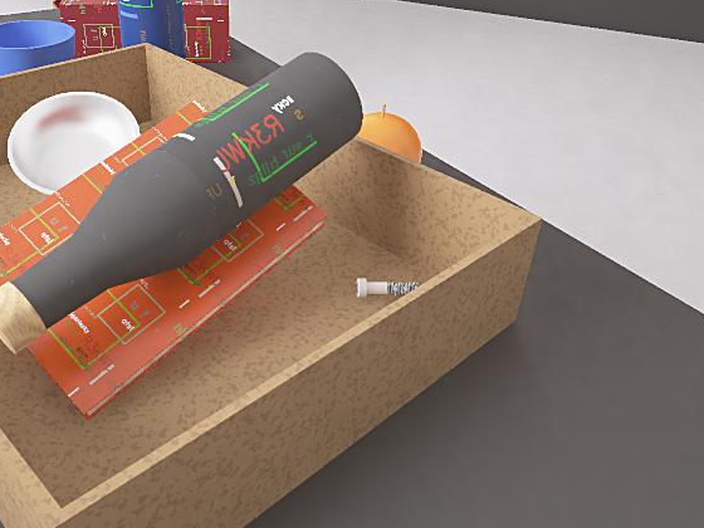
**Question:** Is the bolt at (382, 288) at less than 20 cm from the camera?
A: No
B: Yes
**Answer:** A: No

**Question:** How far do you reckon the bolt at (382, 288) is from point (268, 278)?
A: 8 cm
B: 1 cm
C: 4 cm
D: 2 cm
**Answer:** A: 8 cm

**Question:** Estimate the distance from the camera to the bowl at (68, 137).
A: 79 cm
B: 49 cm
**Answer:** B: 49 cm

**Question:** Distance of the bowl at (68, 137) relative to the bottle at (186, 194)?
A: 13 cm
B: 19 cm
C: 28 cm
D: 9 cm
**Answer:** B: 19 cm

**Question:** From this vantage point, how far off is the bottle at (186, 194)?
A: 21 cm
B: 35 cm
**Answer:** B: 35 cm

